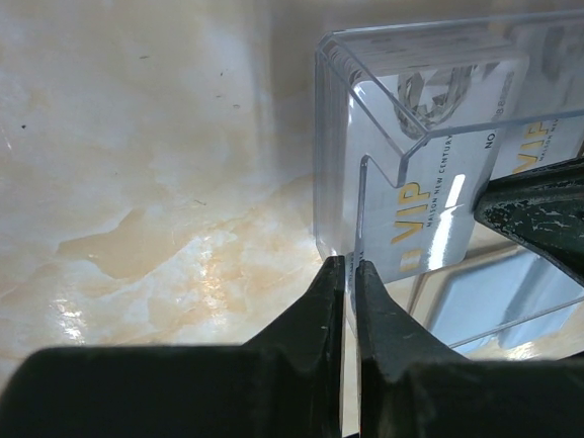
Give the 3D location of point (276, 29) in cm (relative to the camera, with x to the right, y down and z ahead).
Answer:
(-0.4, -5.4, 12.5)

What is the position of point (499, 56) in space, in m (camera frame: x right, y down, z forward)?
(0.059, -0.046, 0.117)

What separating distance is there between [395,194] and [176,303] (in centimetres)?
10.5

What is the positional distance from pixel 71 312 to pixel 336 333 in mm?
128

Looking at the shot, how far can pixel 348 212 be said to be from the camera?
5.52 inches

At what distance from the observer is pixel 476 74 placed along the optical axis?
116mm

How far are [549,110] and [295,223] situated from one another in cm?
11.2

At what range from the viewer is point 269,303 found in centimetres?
20.7

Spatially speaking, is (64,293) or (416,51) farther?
(64,293)

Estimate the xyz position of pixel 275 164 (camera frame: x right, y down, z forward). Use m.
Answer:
(-0.005, -0.019, 0.156)

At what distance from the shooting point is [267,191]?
0.534ft

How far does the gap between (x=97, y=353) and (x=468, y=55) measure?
119mm

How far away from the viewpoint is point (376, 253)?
0.154m

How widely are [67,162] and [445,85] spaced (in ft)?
0.364

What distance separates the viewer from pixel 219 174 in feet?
0.500

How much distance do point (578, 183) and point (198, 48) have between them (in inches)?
4.64

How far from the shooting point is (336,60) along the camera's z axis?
0.120m

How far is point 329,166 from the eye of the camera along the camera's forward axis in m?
0.143

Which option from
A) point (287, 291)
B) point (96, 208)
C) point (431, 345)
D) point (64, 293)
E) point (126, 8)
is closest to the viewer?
point (431, 345)

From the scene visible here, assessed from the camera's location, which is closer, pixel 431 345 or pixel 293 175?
pixel 431 345

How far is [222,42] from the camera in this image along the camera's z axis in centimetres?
12.4

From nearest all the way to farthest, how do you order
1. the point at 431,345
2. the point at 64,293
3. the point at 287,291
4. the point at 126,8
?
the point at 431,345
the point at 126,8
the point at 64,293
the point at 287,291

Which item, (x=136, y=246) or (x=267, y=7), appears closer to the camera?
(x=267, y=7)
